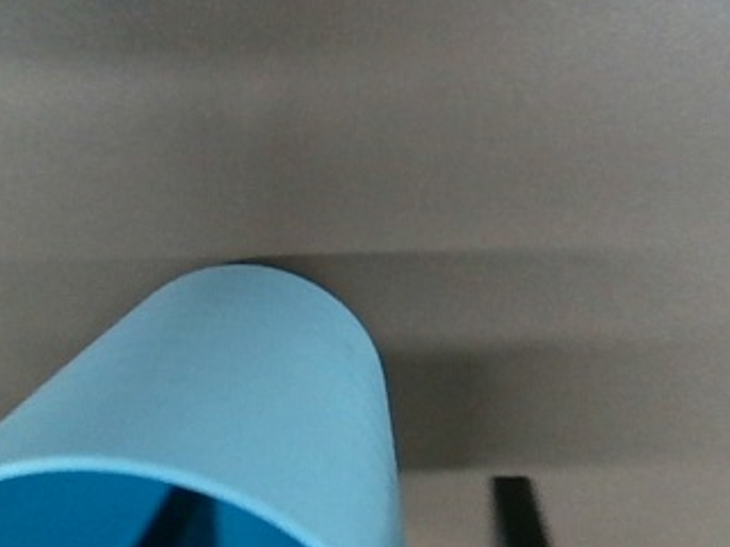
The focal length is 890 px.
The camera is separated from point <85, 267> by 18.8 centimetres.
The estimated depth of point <329, 340> from the camera is 16.8 centimetres.
A string stretched from point <329, 340> to point <85, 267> would measure 5.7 centimetres.
Along the camera's viewing axis, point <153, 85> is 17.0 centimetres out.
Along the camera's viewing axis, point <651, 331> is 18.3 centimetres out.
Point <279, 233> is at a depth of 18.1 centimetres.
